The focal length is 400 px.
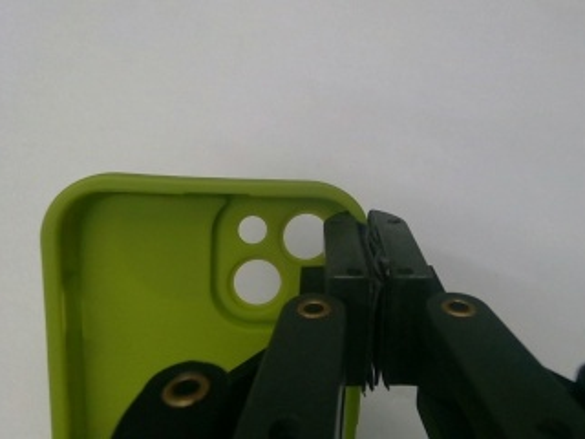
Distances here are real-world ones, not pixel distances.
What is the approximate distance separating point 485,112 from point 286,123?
0.375 feet

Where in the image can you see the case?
(141, 293)

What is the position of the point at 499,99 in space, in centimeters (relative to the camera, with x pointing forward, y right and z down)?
(22.0, 12.0, -7.0)

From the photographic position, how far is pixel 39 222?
222mm

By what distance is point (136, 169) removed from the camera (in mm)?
230

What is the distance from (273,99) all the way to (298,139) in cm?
3.4

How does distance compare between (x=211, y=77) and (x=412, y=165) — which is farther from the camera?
(x=211, y=77)

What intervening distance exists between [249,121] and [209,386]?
19.5 cm

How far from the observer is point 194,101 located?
0.808 feet

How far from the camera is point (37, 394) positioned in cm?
18.5

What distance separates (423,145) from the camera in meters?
0.213

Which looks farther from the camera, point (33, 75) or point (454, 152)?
point (33, 75)

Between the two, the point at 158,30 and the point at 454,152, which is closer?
the point at 454,152

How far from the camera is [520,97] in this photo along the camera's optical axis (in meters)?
0.219

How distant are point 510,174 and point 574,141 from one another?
43 mm

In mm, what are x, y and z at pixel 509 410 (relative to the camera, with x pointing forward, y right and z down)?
(46, 27, 23)

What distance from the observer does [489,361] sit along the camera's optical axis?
55 mm

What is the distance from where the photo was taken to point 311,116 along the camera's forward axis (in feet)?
0.758
